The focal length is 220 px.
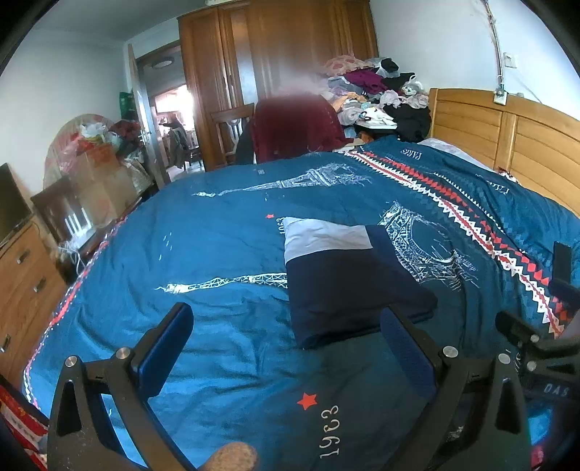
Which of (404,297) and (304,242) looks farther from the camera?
(304,242)

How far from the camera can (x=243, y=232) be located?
2.080 ft

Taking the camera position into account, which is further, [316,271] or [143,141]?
[143,141]

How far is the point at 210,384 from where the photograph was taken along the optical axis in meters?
0.27

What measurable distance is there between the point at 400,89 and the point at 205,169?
1.91 m

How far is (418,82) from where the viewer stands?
113.7 centimetres

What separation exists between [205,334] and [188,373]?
0.278 feet

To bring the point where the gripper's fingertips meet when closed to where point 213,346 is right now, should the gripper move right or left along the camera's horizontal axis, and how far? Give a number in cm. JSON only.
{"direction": "left", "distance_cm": 12.7}

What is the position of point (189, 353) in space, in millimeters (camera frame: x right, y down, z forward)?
(-169, 192, 317)

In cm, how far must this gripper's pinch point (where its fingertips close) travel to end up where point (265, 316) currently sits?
28.3

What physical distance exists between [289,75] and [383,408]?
228.1 centimetres

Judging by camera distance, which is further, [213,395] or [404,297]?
[404,297]

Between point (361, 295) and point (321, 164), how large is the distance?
916mm

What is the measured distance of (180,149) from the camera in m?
3.89

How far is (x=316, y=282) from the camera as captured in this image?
1.363ft

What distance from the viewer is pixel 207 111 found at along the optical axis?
1749 millimetres

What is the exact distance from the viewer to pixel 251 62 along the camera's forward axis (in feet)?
5.08

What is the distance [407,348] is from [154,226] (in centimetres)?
84.6

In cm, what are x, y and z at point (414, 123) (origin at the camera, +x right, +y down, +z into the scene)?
(85.9, -80.2, 118.7)

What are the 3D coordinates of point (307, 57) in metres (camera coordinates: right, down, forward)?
(0.181, -1.711, 1.537)

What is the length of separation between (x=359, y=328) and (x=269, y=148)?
58.27 inches

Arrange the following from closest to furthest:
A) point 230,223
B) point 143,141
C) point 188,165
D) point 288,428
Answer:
1. point 288,428
2. point 230,223
3. point 143,141
4. point 188,165

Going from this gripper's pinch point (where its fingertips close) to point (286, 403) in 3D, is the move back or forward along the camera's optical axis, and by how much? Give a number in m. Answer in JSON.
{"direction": "forward", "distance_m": 0.121}

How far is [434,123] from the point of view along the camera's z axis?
3.720ft

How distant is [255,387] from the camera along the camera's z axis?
276mm

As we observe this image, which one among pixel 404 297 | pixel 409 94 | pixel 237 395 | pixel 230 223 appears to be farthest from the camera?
pixel 409 94

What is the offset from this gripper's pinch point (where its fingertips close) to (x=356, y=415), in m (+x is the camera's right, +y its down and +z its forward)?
(0.090, 0.197, 0.087)
